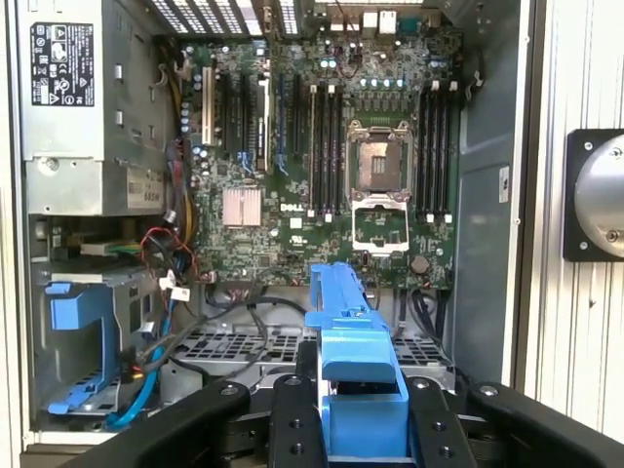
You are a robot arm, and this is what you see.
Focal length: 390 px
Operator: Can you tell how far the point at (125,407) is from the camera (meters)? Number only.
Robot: 0.339
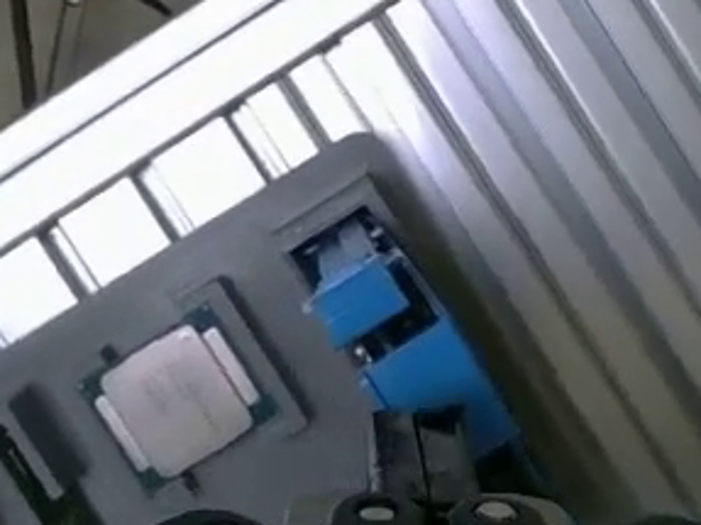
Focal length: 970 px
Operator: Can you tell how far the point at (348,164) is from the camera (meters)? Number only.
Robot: 0.328
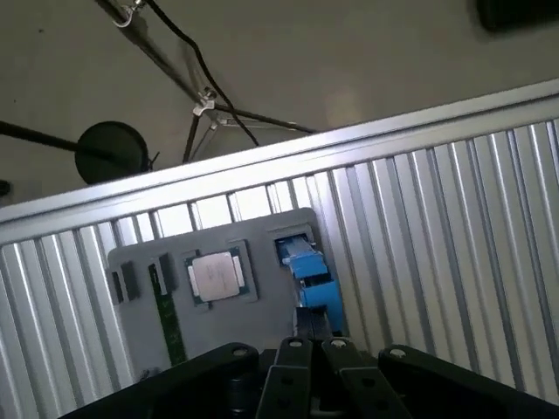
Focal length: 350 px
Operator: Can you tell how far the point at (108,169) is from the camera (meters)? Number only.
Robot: 1.102
